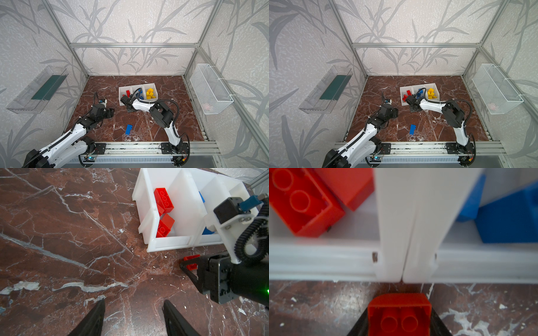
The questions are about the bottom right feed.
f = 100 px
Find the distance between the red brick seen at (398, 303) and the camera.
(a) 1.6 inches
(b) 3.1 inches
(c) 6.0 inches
b
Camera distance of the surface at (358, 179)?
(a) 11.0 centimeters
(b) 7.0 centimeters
b
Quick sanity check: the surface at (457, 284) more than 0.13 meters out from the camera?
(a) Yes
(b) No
b
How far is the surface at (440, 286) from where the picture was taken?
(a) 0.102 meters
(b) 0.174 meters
a
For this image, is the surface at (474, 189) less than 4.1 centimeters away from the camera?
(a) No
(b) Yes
a
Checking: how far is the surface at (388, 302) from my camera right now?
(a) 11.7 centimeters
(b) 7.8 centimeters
b
